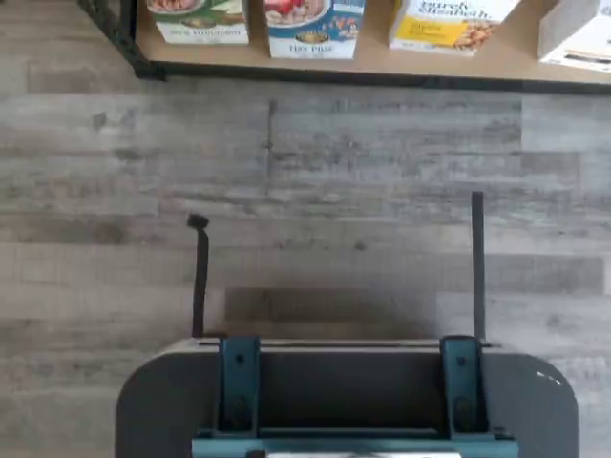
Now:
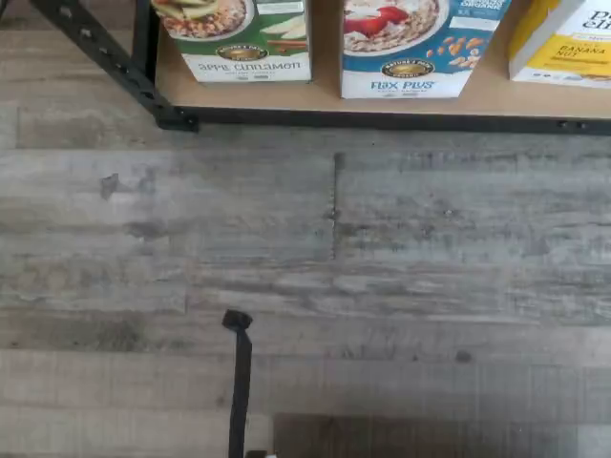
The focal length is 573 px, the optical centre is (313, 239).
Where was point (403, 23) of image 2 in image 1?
[303, 6]
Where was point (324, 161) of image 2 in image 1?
[261, 106]
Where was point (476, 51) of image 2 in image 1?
[354, 26]
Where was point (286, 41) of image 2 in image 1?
[229, 15]
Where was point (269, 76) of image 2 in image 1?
[219, 40]
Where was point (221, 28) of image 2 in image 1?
[184, 5]
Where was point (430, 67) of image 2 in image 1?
[327, 36]
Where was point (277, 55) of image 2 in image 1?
[223, 25]
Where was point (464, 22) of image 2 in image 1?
[341, 7]
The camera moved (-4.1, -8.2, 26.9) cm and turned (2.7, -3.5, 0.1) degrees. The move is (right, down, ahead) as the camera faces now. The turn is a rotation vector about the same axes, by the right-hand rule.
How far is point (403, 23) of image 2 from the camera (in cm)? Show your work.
Match in image 1: (303, 6)
Lens distortion: small
With the camera's turn undone = (303, 6) rotated by (-2.7, 3.5, -0.1) degrees = (338, 37)
Disparity in x = 338 - 403 = -65 px
Pixels from centre = 338 - 313 = 25 px
Depth = (focal length · move right - pixels from centre · move ahead) / disparity = (573 · (-4.1) - 25 · 26.9) / (-65) = (-2349.3 - 672.5) / (-65) = -3021.8 / (-65) = 46.5 cm
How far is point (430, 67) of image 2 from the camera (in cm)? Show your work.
Match in image 1: (327, 36)
Lens distortion: small
With the camera's turn undone = (327, 36) rotated by (-2.7, 3.5, -0.1) degrees = (361, 65)
Disparity in x = 361 - 430 = -69 px
Pixels from centre = 361 - 313 = 48 px
Depth = (focal length · move right - pixels from centre · move ahead) / disparity = (573 · (-4.1) - 48 · 26.9) / (-69) = (-2349.3 - 1291.2) / (-69) = -3640.5 / (-69) = 52.8 cm
